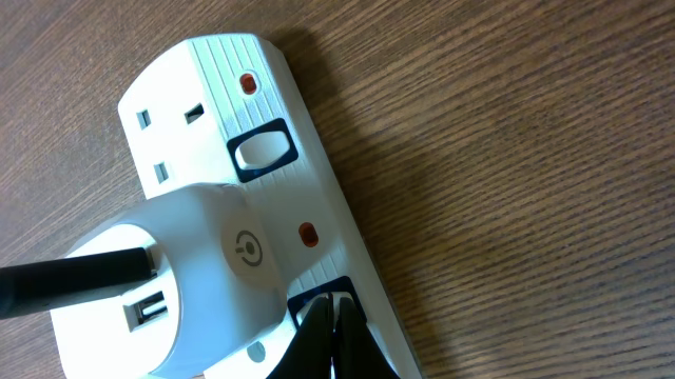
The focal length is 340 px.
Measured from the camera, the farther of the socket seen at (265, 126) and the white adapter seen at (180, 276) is the socket.
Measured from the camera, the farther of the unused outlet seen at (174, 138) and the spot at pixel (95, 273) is the unused outlet seen at (174, 138).
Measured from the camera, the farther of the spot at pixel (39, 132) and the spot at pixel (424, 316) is the spot at pixel (39, 132).
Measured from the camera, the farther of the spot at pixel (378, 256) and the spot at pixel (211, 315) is the spot at pixel (378, 256).
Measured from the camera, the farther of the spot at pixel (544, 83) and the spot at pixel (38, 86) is the spot at pixel (38, 86).
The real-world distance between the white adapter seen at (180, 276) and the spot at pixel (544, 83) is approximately 111 millimeters.
